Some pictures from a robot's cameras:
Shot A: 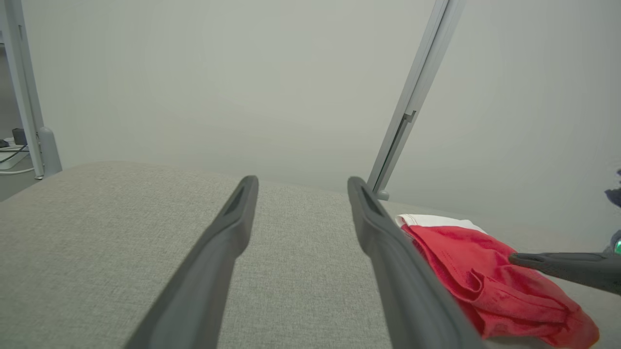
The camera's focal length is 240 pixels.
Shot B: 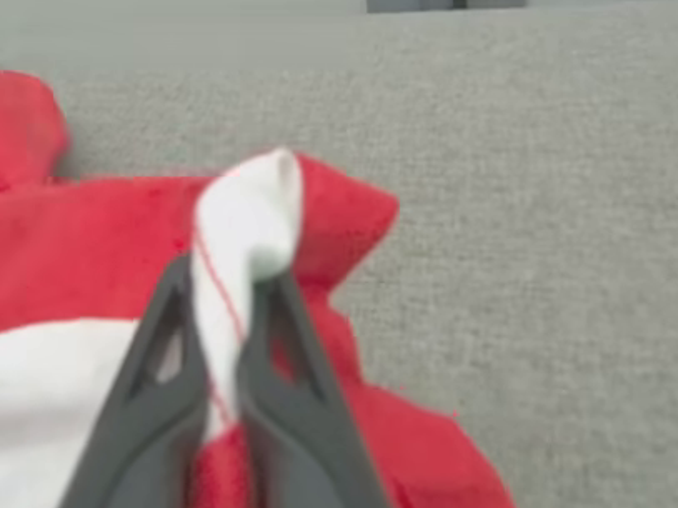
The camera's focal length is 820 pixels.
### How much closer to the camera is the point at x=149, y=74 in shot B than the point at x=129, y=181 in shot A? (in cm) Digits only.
5.6

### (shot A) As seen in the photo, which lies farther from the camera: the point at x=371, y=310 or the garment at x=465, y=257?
garment at x=465, y=257

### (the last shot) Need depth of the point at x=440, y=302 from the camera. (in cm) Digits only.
18.8

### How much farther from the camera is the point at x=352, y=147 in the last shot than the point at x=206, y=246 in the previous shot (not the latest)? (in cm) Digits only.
17.2

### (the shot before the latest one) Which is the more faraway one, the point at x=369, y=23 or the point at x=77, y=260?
point at x=369, y=23

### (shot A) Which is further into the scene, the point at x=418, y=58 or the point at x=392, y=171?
point at x=392, y=171

